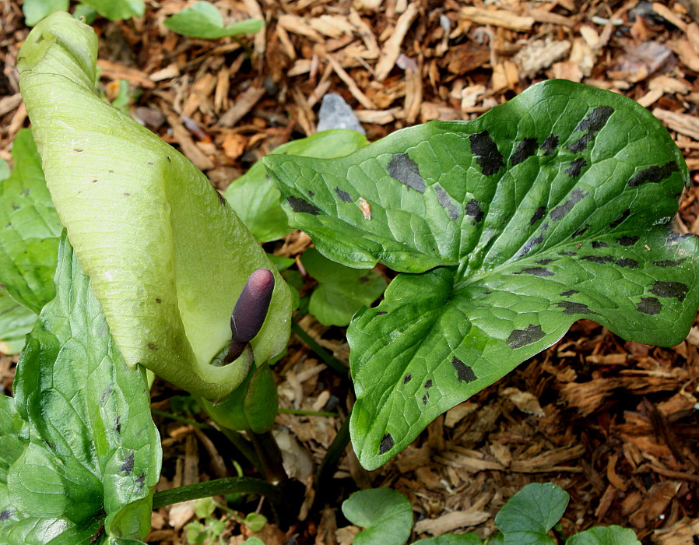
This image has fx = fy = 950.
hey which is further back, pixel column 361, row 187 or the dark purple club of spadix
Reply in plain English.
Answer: Pixel column 361, row 187 is more distant.
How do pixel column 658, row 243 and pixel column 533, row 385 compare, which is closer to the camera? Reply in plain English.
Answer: It's pixel column 658, row 243.
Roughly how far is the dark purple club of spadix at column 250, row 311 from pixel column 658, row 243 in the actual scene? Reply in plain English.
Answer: Straight line: 15.8 centimeters.
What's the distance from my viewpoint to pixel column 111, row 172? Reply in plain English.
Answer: Somewhere near 28.1 centimeters.
